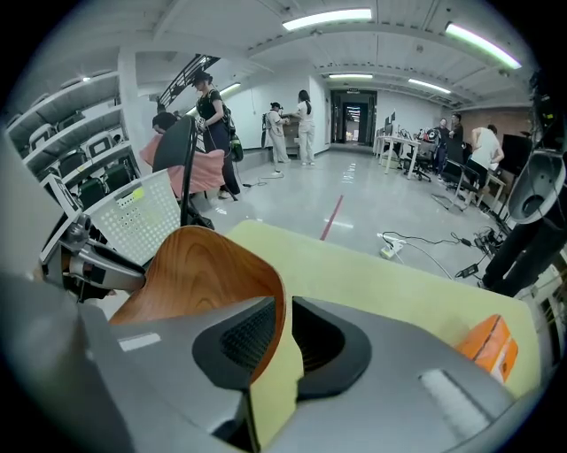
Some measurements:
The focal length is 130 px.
When you look at this photo, can you tell me which of the two, pixel 340,253 or pixel 378,253, is positioned farther away from the camera that took it?
=> pixel 378,253
what is distance of pixel 306,257 to the camera
=> 25.6 centimetres
At what distance from the camera does pixel 170,209 appear?
=> 33.0 centimetres
Between pixel 330,234 and pixel 347,213, which is nearer the lens?
=> pixel 330,234
Estimate the distance that separates pixel 316,283 and pixel 306,257.
=> 5.9 centimetres
Find the distance between pixel 316,283 and the camera.
=> 21.0 centimetres
